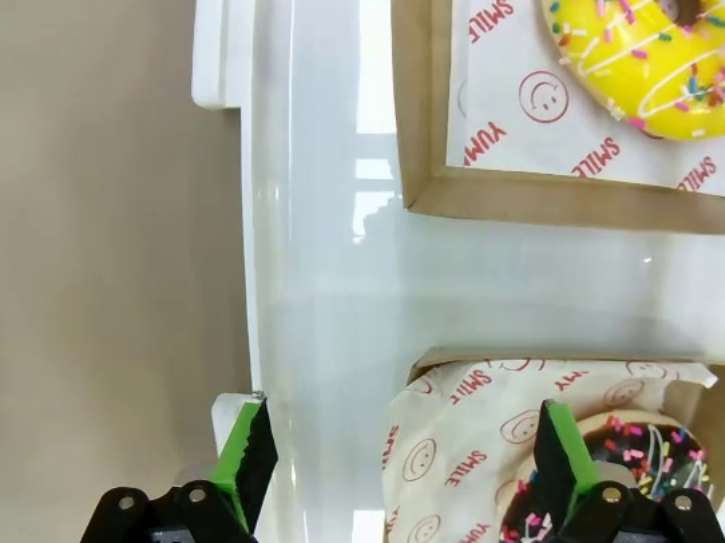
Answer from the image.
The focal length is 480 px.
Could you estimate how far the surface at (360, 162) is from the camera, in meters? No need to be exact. Approximately 0.16 m
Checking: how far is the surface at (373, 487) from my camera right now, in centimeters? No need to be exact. Approximately 19 cm
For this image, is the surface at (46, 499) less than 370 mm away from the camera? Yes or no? Yes
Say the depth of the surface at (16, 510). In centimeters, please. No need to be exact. Approximately 23 cm
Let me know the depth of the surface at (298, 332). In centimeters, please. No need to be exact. Approximately 17 cm
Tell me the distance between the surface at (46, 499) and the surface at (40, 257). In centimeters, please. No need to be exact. Approximately 15 cm
